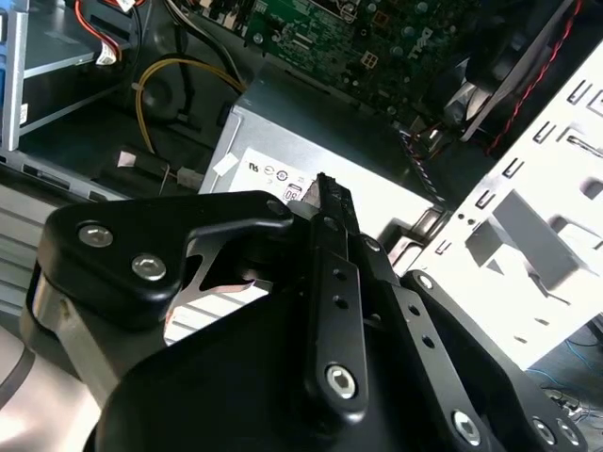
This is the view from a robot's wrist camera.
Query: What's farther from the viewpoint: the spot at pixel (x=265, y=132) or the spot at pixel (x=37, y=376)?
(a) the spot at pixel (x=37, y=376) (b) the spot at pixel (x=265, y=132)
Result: (a)
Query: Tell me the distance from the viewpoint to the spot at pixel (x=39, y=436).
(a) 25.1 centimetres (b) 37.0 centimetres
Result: (b)
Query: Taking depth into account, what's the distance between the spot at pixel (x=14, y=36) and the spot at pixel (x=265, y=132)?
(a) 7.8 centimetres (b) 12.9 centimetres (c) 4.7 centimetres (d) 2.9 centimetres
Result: (b)
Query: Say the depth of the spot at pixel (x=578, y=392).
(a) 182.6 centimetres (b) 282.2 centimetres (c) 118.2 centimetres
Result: (a)
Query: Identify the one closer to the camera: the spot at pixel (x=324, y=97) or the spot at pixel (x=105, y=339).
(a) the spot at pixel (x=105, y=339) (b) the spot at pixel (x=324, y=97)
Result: (a)
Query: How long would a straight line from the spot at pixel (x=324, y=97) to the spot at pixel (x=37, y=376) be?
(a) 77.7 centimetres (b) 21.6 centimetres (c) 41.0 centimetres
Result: (c)
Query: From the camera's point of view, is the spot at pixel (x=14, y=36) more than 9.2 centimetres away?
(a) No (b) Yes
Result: (b)
